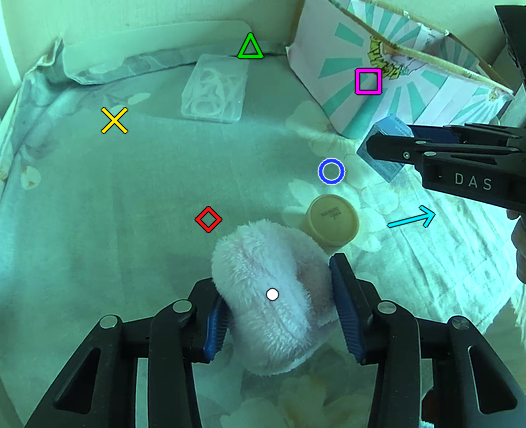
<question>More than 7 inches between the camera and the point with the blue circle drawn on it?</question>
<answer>yes</answer>
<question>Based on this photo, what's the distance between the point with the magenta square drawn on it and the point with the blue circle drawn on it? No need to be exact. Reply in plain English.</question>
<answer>Straight line: 4 inches.</answer>
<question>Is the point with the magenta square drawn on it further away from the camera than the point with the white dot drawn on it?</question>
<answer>yes</answer>
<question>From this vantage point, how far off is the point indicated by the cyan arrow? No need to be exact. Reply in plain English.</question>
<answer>About 9 inches.</answer>
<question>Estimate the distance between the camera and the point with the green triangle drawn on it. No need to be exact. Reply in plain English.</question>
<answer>Depth: 11 inches.</answer>
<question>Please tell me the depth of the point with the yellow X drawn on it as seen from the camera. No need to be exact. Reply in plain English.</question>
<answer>That's 8 inches.</answer>
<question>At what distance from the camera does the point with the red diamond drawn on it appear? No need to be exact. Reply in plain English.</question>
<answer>7 inches, roughly.</answer>
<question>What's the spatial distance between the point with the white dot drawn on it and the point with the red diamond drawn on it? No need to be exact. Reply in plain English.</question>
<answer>That's roughly 4 inches.</answer>
